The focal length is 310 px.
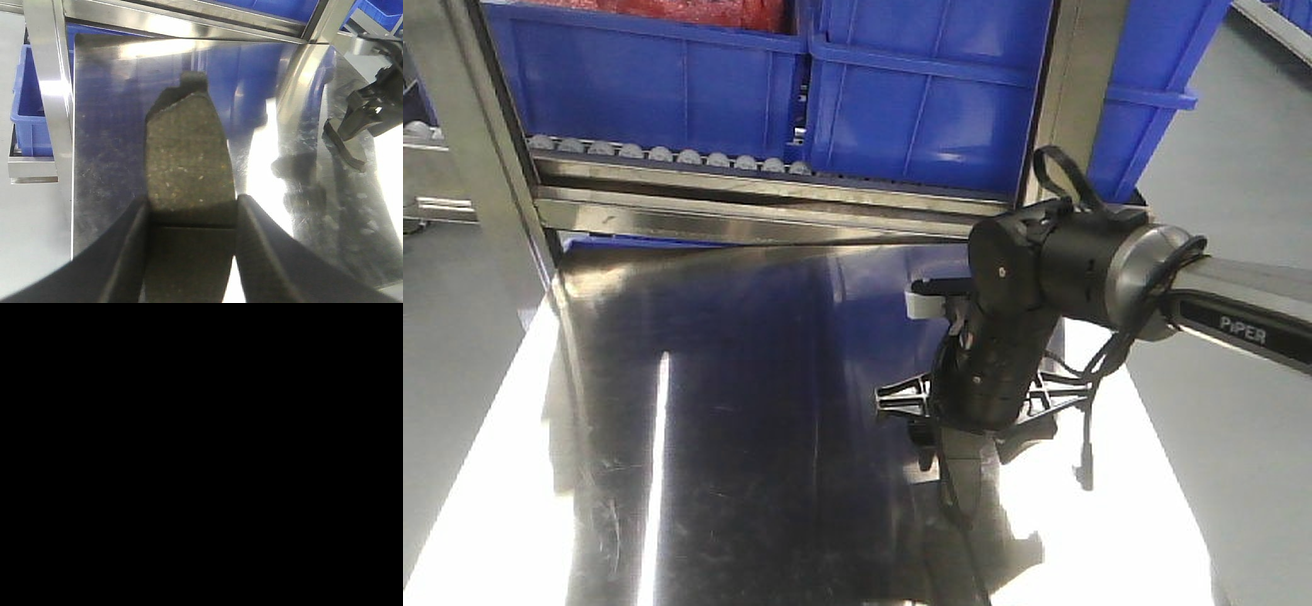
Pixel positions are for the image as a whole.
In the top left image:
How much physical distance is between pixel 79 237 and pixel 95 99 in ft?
0.750

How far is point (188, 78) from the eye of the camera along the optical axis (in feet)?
0.384

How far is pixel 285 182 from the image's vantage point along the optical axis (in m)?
0.434

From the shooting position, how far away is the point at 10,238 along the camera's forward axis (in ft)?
3.431

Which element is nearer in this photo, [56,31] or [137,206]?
[137,206]

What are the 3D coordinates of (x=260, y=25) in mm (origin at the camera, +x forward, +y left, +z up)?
(753, -164, 270)

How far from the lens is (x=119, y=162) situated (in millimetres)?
402

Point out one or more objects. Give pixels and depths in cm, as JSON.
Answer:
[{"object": "steel post", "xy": [47, 82], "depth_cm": 63.9}]

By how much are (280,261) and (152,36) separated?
0.627 metres

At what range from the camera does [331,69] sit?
2.276 ft

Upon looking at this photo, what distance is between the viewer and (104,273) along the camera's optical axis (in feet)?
0.226

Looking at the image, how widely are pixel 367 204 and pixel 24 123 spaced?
2.527 feet

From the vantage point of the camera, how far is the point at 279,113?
545 millimetres

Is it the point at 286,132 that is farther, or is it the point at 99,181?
the point at 286,132

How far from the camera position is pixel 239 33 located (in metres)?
0.704

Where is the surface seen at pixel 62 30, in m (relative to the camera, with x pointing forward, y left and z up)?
(0.581, 0.241, 0.198)

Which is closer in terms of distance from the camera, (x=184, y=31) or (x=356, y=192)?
(x=356, y=192)

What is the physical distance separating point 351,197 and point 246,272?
40.2 cm
